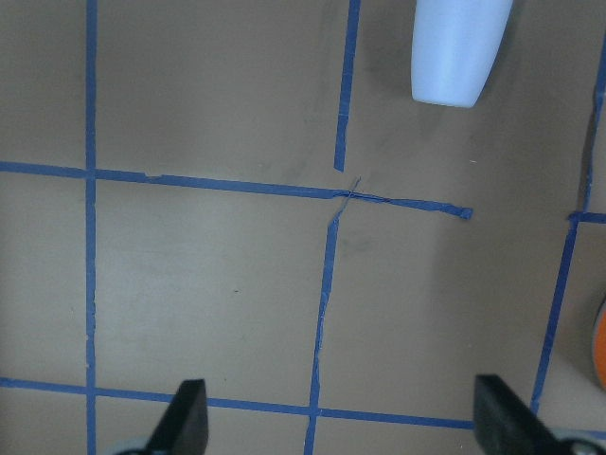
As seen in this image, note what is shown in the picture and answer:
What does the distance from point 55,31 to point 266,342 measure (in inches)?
14.45

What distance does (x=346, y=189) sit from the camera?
1.428 feet

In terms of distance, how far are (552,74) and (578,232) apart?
0.514 ft

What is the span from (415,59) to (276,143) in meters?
0.15

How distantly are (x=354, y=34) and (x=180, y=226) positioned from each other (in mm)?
250

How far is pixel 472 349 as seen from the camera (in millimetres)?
462

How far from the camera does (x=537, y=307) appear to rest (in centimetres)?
45.3

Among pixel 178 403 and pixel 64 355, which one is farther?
pixel 64 355

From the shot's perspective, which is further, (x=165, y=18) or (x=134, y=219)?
(x=134, y=219)

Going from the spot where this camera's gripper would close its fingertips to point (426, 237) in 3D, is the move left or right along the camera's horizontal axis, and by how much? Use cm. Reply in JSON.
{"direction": "right", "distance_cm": 11.1}

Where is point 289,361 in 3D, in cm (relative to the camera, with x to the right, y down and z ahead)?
(-1.6, 14.1, 46.9)

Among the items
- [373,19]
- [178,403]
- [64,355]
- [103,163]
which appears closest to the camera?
[178,403]

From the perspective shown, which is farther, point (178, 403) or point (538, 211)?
point (538, 211)

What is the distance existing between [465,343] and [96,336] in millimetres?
390

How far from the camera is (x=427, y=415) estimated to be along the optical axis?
1.565 ft

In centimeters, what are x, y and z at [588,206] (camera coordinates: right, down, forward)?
(28.1, -2.3, 43.4)

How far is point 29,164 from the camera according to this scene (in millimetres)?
436

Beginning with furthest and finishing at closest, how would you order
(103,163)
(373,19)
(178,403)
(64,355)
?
1. (64,355)
2. (103,163)
3. (373,19)
4. (178,403)

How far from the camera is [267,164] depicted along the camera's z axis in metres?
0.43

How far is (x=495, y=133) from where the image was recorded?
1.390ft

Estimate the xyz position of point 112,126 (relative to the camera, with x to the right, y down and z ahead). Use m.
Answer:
(-0.187, -0.100, 0.428)

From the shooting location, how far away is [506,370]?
1.527 feet

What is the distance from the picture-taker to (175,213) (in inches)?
17.42

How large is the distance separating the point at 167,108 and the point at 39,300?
0.24m

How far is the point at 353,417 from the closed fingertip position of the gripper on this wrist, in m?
0.35

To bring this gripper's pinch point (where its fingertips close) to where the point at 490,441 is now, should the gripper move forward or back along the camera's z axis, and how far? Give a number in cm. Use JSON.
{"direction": "back", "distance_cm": 2.8}

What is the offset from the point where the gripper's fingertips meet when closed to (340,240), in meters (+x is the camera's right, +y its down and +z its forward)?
(0.024, -0.047, 0.284)
